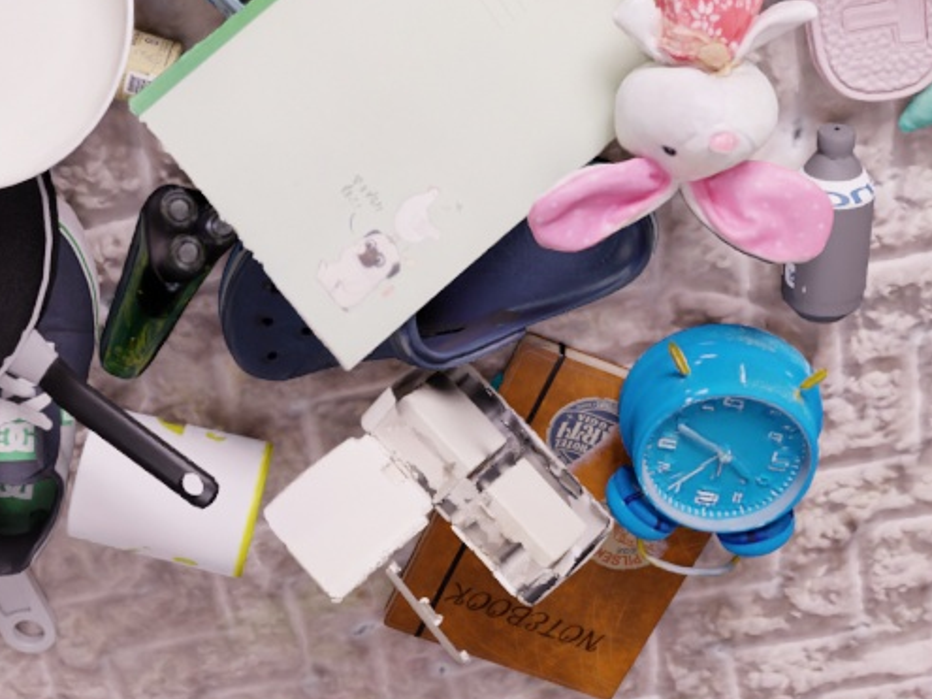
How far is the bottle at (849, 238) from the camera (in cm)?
93.7
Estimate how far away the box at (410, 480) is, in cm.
93.4
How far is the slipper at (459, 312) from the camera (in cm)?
94.1
